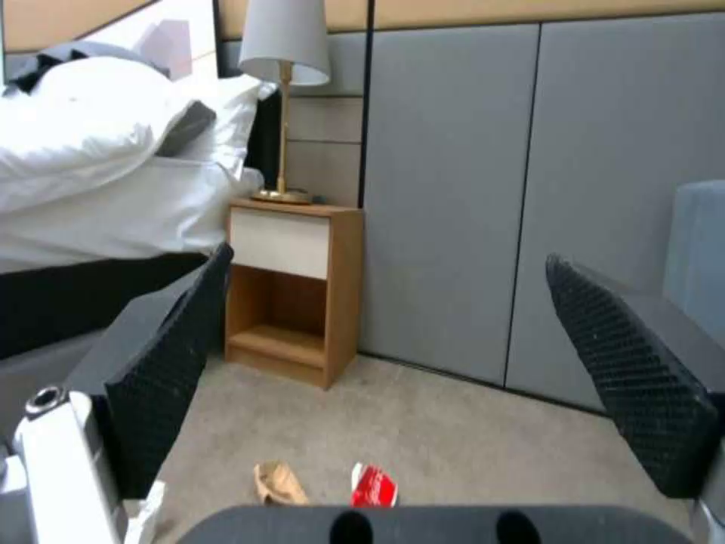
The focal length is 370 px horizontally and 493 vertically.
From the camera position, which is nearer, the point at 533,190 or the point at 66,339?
the point at 66,339

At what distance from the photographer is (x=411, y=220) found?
4.371ft

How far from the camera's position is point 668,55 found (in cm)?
101.7

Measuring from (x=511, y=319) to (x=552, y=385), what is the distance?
20.8 centimetres

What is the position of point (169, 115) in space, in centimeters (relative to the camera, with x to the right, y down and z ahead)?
(-55.1, -33.3, 103.7)

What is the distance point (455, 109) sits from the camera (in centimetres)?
124.1

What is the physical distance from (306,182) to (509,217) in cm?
75.7

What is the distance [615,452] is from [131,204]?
1.372 m

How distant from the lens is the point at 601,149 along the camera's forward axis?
1097 millimetres

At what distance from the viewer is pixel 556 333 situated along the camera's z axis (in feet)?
3.916

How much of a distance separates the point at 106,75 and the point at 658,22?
1.533m

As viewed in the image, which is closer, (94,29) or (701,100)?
(701,100)

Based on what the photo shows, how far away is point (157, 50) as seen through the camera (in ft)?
5.167

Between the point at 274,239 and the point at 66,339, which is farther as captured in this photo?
the point at 274,239

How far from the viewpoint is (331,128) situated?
4.573 feet

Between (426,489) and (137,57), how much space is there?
142.4 centimetres

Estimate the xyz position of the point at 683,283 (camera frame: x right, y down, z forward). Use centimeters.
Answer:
(81.1, 2.3, 92.0)

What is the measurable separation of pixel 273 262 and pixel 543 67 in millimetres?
959

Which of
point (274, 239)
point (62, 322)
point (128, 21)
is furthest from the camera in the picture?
point (128, 21)

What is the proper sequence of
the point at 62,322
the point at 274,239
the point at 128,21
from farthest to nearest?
the point at 128,21
the point at 274,239
the point at 62,322

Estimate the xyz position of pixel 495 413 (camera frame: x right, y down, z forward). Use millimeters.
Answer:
(405, 326, 1125)

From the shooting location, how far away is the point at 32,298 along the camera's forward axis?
75.6 centimetres

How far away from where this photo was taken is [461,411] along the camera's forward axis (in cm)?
112.5
